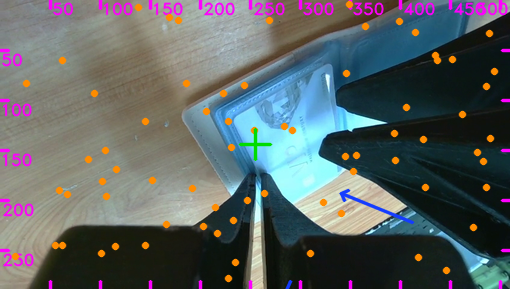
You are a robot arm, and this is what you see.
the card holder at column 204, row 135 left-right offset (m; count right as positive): -0.026
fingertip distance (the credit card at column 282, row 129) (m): 0.033
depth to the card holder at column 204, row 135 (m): 0.127
